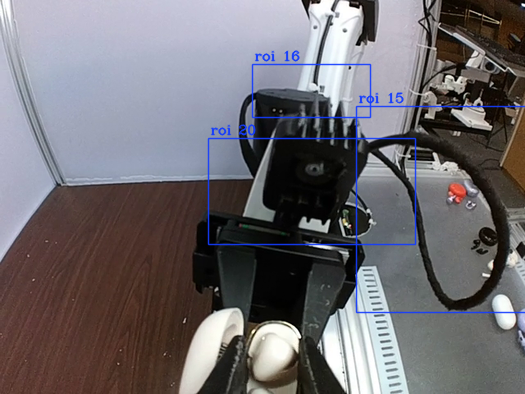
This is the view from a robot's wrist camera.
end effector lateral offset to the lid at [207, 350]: 2.1cm to the left
